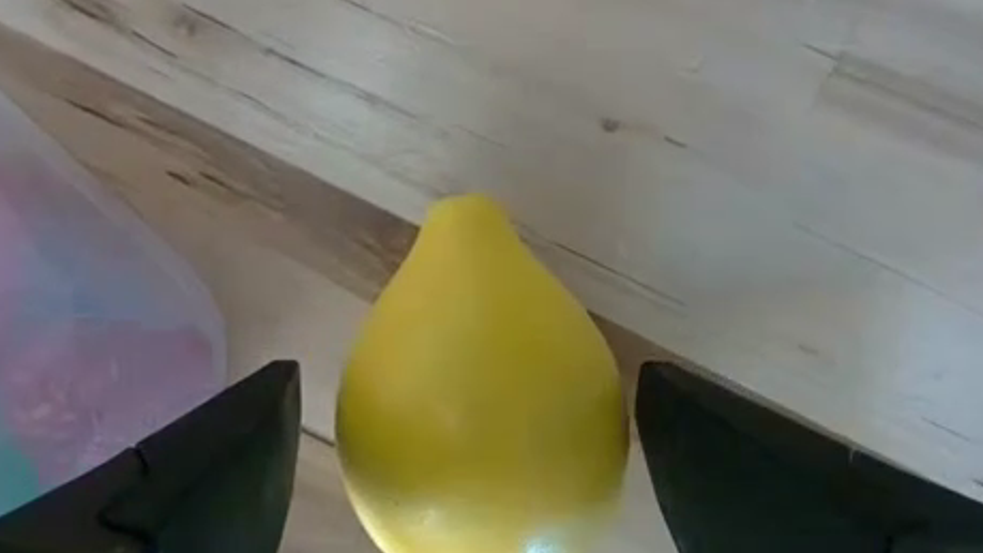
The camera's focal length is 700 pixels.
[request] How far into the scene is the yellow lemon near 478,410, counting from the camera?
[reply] Depth: 3.6 inches.
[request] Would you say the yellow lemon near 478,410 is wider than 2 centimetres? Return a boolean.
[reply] true
